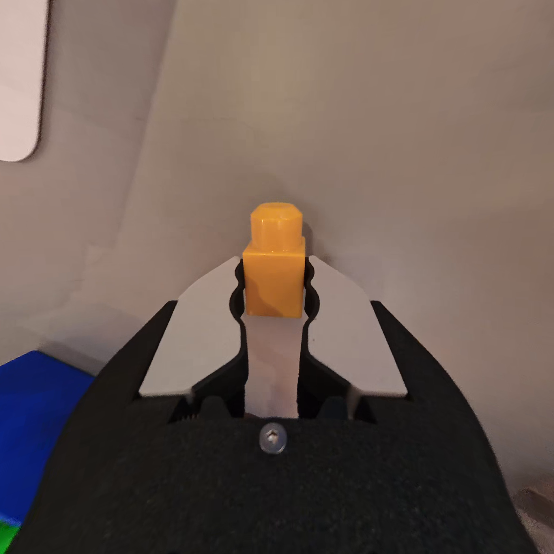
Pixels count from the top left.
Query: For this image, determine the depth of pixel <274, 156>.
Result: 14.4 centimeters
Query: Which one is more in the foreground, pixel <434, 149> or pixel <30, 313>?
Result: pixel <434, 149>
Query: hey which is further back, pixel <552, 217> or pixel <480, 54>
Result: pixel <552, 217>
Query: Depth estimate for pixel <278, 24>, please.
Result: 12.2 centimeters
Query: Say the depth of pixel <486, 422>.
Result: 19.5 centimeters
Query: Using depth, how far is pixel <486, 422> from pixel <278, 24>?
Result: 31.7 centimeters
